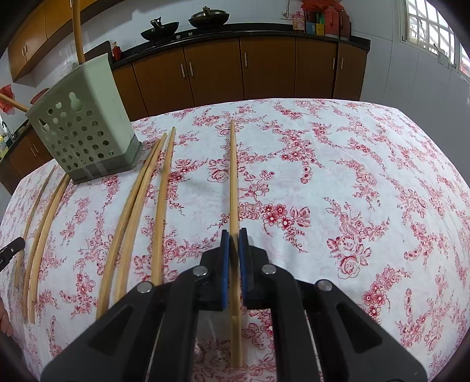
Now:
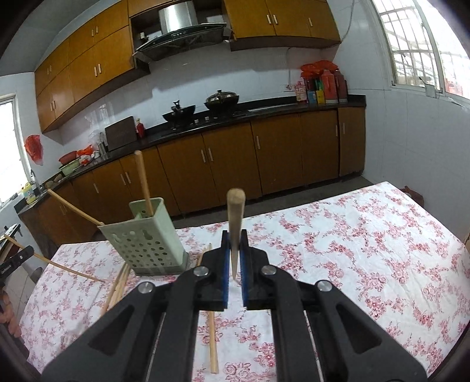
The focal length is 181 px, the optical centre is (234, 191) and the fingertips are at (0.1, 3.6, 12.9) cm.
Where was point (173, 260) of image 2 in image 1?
[114, 146]
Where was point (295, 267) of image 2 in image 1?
[306, 159]
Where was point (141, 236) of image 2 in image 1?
[69, 109]
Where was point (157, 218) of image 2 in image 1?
[90, 70]
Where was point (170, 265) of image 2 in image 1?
[111, 155]
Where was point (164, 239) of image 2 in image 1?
[98, 108]
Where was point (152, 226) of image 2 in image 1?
[81, 83]
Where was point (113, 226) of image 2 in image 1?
[38, 104]
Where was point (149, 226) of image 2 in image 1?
[78, 84]
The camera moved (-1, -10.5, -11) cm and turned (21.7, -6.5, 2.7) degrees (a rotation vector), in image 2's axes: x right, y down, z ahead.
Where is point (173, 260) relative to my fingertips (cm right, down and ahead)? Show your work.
Match in image 1: (114, 146)
Lens distortion: too large to triangulate
Estimated depth ≈ 30.3 cm
Right of the camera ≈ -11.2 cm
Down from the camera ≈ 12.7 cm
Offset = (right, down, depth) - fingertips = (-11.2, 12.7, 30.3) - (0.1, 3.6, 12.9) = (-11.3, 9.1, 17.4) cm
Between the fingers? no
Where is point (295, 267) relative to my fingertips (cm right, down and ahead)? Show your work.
Match in image 1: (306, 159)
Lens distortion: too large to triangulate
Estimated depth ≈ 28.6 cm
Right of the camera ≈ 10.9 cm
Down from the camera ≈ 13.4 cm
Offset = (right, down, depth) - fingertips = (10.9, 13.4, 28.6) - (0.1, 3.6, 12.9) = (10.8, 9.8, 15.7) cm
Between the fingers? no
